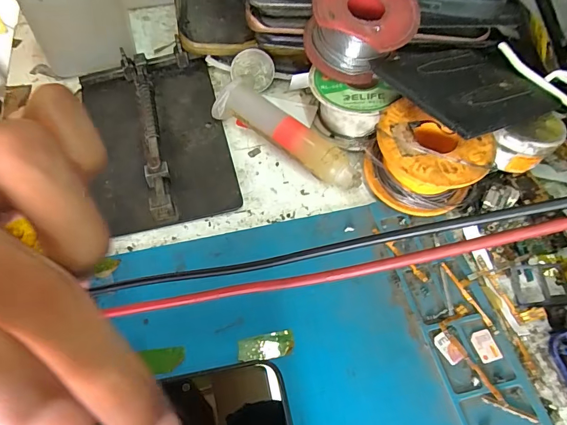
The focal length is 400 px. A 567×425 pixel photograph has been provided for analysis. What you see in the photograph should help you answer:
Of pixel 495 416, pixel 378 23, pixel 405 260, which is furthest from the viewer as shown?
pixel 378 23

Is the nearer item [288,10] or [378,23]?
[378,23]

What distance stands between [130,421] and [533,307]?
17.4cm

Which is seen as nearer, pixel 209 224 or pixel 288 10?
pixel 209 224

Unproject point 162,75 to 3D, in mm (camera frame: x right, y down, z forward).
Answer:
(-78, -88, 249)

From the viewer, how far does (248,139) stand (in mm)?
227

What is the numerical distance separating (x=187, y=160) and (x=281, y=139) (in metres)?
0.053

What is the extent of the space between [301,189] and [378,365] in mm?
92

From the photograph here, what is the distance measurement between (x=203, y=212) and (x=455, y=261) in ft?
0.404

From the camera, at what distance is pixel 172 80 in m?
0.246

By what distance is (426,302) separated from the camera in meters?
0.182

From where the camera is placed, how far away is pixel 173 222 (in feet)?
0.645

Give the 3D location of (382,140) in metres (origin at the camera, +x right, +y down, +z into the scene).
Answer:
(0.046, -0.034, 0.189)

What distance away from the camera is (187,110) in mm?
234

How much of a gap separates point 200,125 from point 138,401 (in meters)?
0.172

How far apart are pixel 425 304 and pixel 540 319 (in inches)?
1.91

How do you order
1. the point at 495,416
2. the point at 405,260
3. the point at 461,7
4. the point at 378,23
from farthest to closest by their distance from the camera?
the point at 461,7, the point at 378,23, the point at 495,416, the point at 405,260

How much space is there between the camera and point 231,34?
249mm

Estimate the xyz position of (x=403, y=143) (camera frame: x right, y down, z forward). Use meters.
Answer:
(0.055, -0.032, 0.188)

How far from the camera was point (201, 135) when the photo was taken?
224 mm

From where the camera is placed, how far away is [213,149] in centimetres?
21.9

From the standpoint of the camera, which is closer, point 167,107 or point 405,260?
point 405,260

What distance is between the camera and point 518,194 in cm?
20.4
